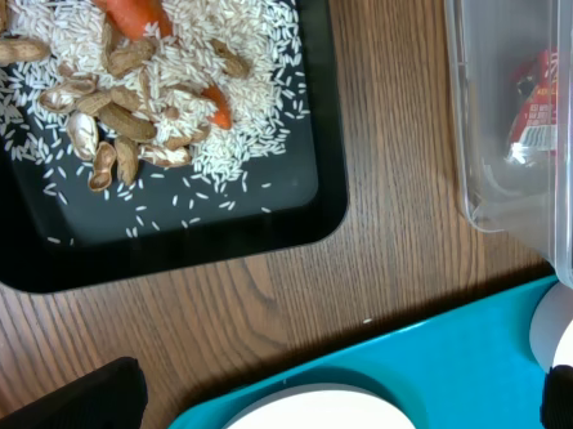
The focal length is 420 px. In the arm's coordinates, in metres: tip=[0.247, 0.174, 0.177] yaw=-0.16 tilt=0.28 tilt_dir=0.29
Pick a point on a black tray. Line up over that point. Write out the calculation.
Black tray: at (13, 217)
Where the gripper would land: (270, 193)
Offset right in the image ~ -0.140 m
Offset up in the image ~ -0.004 m
Image right, in the arm's axes = (cos(yaw), sin(yaw)) = (cos(-0.16), sin(-0.16)) = (0.987, -0.159)
Image up, in the arm's axes = (-sin(yaw), cos(yaw)) = (0.159, 0.987)
Move = offset right * image right + offset up * image up = -0.140 * (0.987, -0.159) + (-0.004) * (0.159, 0.987) = (-0.139, 0.018) m
Target = tip + move = (0.247, 0.174) + (-0.139, 0.018) = (0.108, 0.192) m
Length of the move = sqrt((-0.139)**2 + 0.018**2) = 0.140 m
Lined up already (within 0.02 m)? 0.140 >= 0.02, so no
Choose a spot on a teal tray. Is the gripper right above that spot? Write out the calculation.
Teal tray: at (451, 367)
Where the gripper would land: (270, 193)
Offset right in the image ~ 0.141 m
Offset up in the image ~ -0.154 m
Image right, in the arm's axes = (cos(yaw), sin(yaw)) = (cos(-0.16), sin(-0.16)) = (0.987, -0.159)
Image up, in the arm's axes = (-sin(yaw), cos(yaw)) = (0.159, 0.987)
Move = offset right * image right + offset up * image up = 0.141 * (0.987, -0.159) + (-0.154) * (0.159, 0.987) = (0.115, -0.174) m
Target = tip + move = (0.247, 0.174) + (0.115, -0.174) = (0.362, 0.000) m
Length of the move = sqrt(0.115**2 + (-0.174)**2) = 0.209 m
Lined up (within 0.02 m)? 0.209 >= 0.02, so no
